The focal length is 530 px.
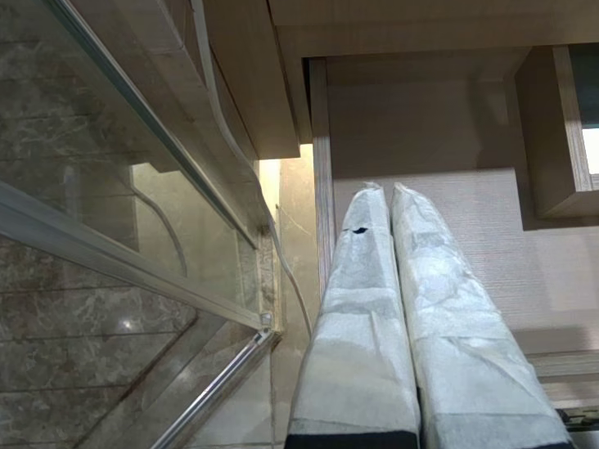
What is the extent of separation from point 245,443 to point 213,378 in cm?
6.0

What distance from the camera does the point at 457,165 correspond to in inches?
15.07

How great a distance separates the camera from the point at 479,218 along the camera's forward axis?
36.8 centimetres

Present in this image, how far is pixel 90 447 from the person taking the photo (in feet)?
1.44

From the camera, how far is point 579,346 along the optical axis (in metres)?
0.35

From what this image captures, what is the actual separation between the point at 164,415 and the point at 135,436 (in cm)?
2.8

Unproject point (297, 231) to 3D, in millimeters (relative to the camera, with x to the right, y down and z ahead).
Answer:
(-1, 7, 500)

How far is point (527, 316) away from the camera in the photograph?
353mm

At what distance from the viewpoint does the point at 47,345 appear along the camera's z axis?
0.46 meters

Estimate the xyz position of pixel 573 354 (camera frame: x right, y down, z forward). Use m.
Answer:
(0.189, 0.090, 0.349)

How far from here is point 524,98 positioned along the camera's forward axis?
0.37 m

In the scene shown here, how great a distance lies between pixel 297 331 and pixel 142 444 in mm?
155

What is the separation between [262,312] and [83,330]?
15.2 cm

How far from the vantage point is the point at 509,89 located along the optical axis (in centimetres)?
39.0

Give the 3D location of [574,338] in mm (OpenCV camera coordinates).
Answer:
(189, 78, 348)

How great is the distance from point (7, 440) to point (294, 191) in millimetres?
315

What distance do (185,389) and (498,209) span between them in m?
0.29

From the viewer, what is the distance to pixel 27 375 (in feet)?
1.48
